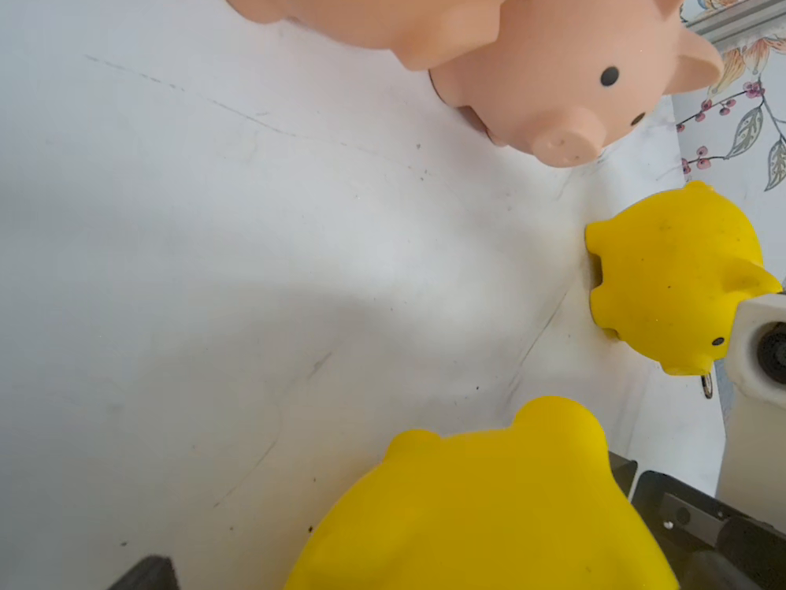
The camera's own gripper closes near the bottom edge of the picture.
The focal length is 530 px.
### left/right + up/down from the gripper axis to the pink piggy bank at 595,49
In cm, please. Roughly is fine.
Right by 6 centimetres, up by 7 centimetres.

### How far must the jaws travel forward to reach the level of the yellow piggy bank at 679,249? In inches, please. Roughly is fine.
9 inches.

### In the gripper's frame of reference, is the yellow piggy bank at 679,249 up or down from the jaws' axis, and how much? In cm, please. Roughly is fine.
Down by 4 centimetres.

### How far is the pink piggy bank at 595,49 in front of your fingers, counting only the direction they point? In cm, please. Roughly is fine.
16 centimetres.

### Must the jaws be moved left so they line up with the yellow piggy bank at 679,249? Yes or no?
No.

